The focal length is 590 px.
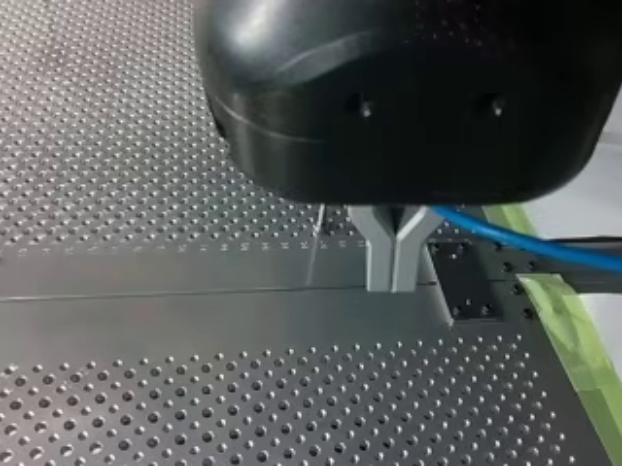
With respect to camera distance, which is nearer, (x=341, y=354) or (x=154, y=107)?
(x=341, y=354)

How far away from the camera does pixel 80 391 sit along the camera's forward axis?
47.0 cm

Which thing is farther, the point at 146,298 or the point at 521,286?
the point at 521,286

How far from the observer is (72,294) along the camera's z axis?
53.2 centimetres

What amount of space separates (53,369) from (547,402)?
0.415 meters

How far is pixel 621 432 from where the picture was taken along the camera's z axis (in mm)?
497

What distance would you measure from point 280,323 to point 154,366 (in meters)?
0.113

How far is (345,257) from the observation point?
0.597 metres

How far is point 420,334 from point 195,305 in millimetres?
208

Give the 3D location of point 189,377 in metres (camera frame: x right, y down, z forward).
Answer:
(-0.099, 0.119, 0.488)

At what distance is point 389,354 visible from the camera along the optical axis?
0.526 m

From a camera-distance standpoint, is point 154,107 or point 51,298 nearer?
point 51,298

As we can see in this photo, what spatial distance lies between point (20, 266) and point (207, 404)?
0.218 metres

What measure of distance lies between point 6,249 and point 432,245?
1.340ft

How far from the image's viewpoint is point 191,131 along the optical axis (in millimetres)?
705

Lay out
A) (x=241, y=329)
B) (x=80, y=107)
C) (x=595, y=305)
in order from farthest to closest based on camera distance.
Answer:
(x=80, y=107) → (x=595, y=305) → (x=241, y=329)

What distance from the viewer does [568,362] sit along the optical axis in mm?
540

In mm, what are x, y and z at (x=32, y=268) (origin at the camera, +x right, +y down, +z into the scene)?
(-249, 33, 546)

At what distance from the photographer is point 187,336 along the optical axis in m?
0.514

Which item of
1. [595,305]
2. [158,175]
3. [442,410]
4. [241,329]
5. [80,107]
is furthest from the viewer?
[80,107]

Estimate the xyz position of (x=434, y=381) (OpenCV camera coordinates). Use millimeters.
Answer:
(109, 131, 511)

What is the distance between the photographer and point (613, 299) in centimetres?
59.8

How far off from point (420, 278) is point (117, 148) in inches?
14.18
